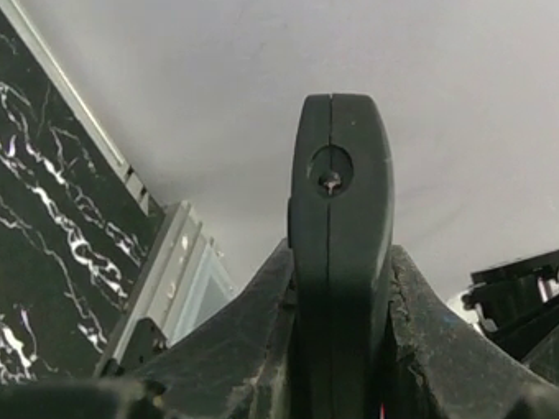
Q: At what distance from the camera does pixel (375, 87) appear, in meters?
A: ~0.760 meters
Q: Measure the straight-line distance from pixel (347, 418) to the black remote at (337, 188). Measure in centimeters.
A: ~3.4 centimeters
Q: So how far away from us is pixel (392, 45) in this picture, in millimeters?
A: ~724 millimeters
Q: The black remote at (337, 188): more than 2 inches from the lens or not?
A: yes
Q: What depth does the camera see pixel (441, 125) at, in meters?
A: ~0.778 meters
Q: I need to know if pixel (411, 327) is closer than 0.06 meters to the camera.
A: no
